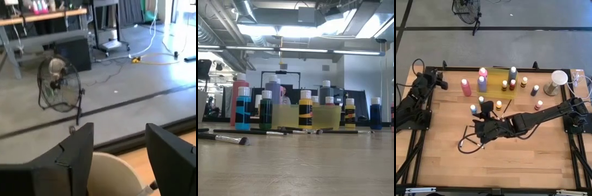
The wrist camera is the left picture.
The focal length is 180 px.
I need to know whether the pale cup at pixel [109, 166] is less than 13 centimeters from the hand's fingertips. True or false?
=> true
